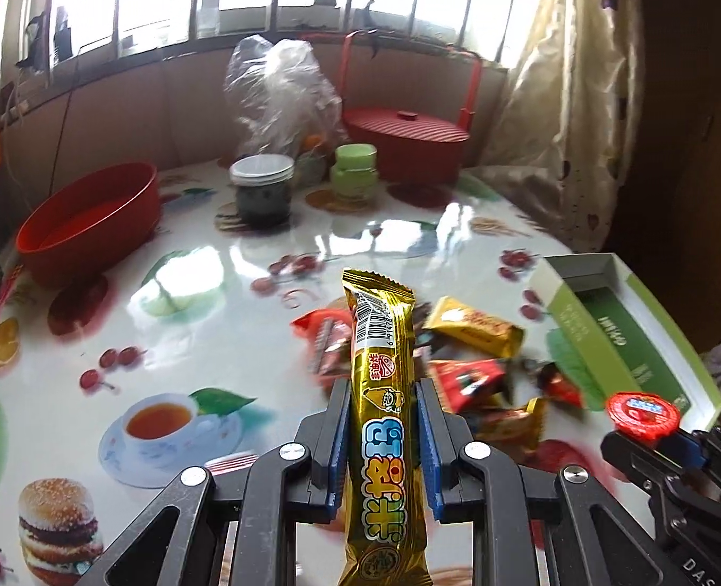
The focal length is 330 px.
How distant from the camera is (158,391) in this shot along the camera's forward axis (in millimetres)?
191

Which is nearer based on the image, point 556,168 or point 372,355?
point 372,355

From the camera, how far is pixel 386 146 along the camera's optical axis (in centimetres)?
43.0

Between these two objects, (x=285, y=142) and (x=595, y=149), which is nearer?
(x=285, y=142)

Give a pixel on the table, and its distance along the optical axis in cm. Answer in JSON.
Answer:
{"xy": [222, 278], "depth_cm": 28.0}

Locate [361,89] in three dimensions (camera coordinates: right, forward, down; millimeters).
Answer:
(-4, 538, -390)

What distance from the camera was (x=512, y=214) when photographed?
43.1cm

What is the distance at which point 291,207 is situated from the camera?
1.247 feet

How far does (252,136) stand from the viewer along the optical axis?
1.233ft

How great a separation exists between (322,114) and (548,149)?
1.900ft

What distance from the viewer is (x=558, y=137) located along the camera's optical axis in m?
0.600

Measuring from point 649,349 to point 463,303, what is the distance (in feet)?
0.768

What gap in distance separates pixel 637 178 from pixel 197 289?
42.92 inches

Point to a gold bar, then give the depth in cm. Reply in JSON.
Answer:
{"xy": [382, 422], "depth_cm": 9.5}

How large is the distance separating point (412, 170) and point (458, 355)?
31.1cm

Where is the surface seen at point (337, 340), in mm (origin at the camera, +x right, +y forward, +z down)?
(-14, 188, 27)

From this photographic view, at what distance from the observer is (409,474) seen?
0.290 ft

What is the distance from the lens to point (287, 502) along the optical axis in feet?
0.209

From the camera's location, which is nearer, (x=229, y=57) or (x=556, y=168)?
(x=229, y=57)
